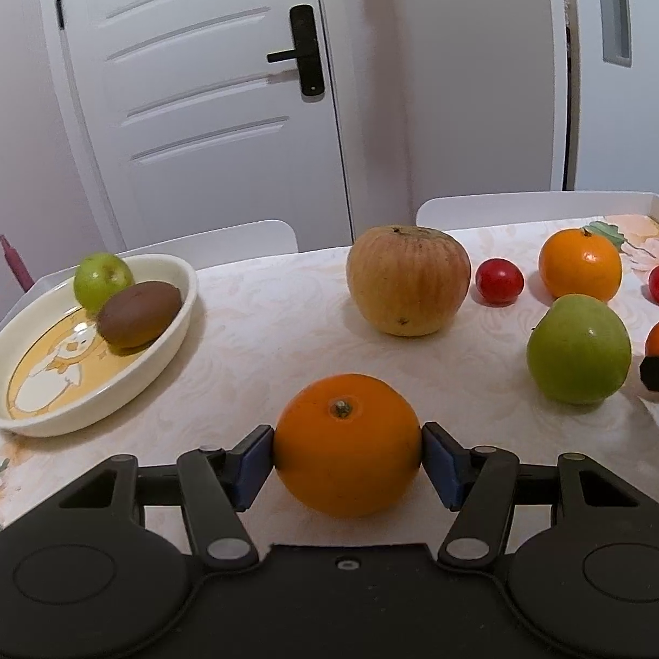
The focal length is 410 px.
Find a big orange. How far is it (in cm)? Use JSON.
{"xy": [346, 443], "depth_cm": 12.6}
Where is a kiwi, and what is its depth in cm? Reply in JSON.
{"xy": [141, 311], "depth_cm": 24.2}
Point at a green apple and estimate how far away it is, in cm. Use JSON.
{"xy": [578, 352], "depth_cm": 16.4}
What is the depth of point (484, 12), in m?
0.397
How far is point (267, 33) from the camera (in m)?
0.844
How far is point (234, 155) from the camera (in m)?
1.056
